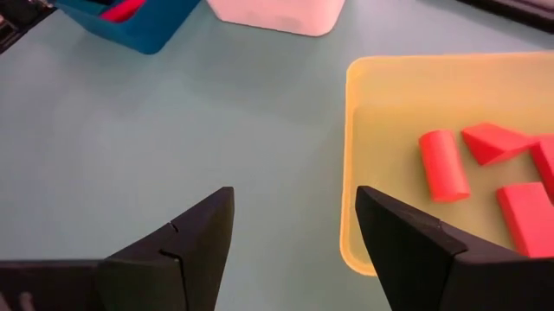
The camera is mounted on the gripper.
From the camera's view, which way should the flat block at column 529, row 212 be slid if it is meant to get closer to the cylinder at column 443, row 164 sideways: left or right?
Left.
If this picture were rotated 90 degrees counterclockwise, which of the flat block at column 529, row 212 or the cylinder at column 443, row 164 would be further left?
The cylinder.
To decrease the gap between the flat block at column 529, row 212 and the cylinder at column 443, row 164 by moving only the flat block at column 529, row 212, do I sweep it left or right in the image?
Left.
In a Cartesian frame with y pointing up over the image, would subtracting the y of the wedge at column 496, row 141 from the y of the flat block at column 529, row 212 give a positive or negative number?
Negative.
